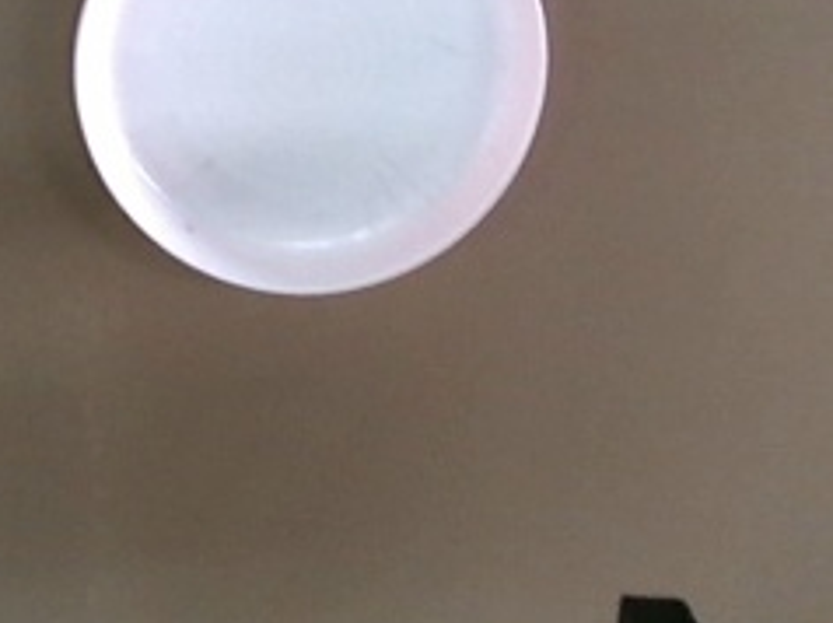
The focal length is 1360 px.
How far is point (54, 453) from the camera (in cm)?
58.2
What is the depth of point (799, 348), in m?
0.621
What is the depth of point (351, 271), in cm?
55.8
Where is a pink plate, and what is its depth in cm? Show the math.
Pixel: (313, 61)
Endpoints: (75, 64), (547, 64)
Apparent size = 547 − 75 = 472 px
Physical size ≈ 18.6 cm
Depth = focal length × physical size ÷ apparent size = 1360 × 18.6 ÷ 472 = 53.6 cm
